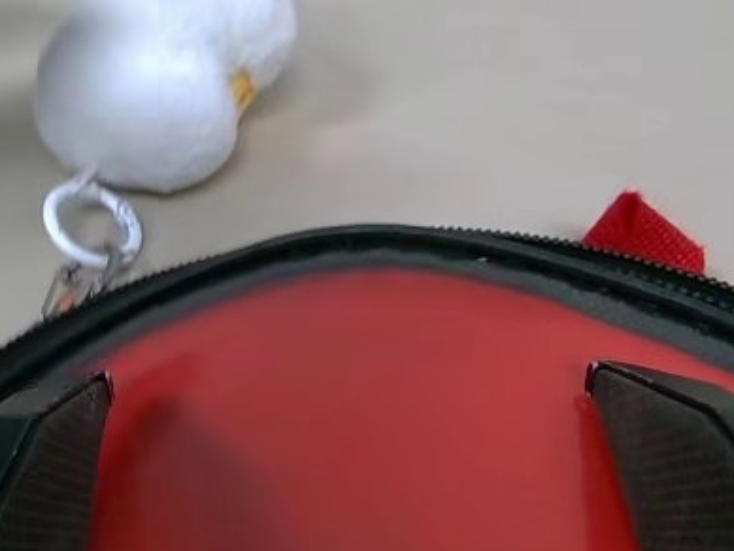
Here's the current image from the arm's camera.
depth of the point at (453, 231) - 12.8 centimeters
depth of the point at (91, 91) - 14.6 centimeters
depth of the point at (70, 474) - 7.8 centimeters
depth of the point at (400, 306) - 11.7 centimeters
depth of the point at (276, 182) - 16.6 centimeters
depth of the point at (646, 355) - 11.6 centimeters
